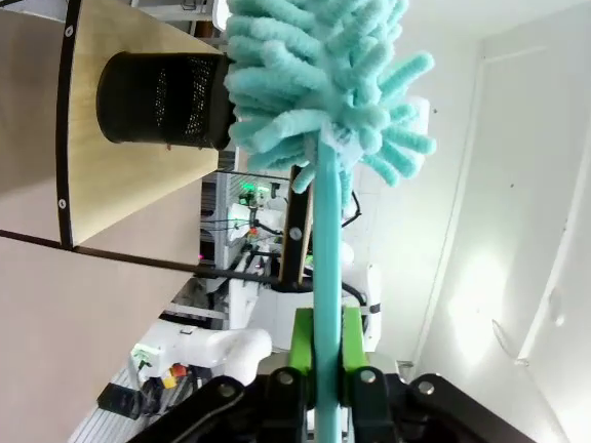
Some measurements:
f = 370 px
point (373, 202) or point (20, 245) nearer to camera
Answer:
I'd say point (20, 245).
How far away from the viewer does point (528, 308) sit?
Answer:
Point (528, 308) sits about 6.8 ft away.
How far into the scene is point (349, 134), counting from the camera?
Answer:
Point (349, 134) sits about 0.4 ft away.
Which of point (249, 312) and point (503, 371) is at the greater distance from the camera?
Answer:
Farther: point (249, 312)
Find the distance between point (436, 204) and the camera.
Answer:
About 11.0 ft from the camera.
